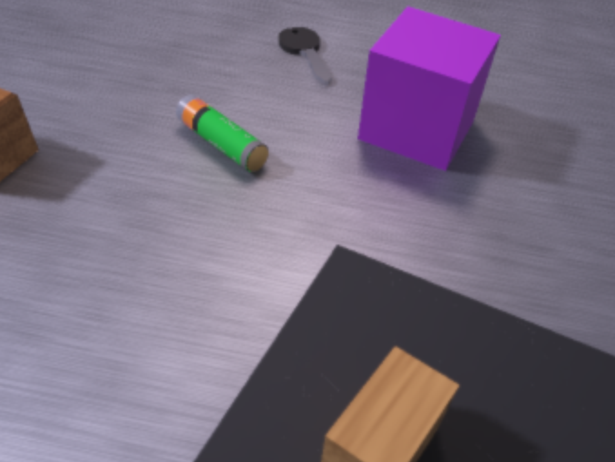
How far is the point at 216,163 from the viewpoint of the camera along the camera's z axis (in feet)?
0.937

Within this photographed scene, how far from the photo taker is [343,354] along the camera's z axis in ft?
0.626

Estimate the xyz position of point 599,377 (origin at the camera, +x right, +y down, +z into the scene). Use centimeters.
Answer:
(9.7, 4.9, 18.8)

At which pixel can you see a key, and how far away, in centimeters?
(305, 48), 35.3 centimeters

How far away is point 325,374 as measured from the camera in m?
0.185

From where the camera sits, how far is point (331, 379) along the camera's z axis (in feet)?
0.604

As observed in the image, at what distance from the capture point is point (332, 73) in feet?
1.127

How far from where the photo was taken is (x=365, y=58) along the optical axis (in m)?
0.356

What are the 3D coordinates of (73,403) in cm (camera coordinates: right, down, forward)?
(-7.8, 5.9, 19.7)

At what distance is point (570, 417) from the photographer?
178 mm

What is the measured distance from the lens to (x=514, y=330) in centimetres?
20.0

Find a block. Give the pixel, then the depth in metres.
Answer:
(385, 428), 0.144 metres
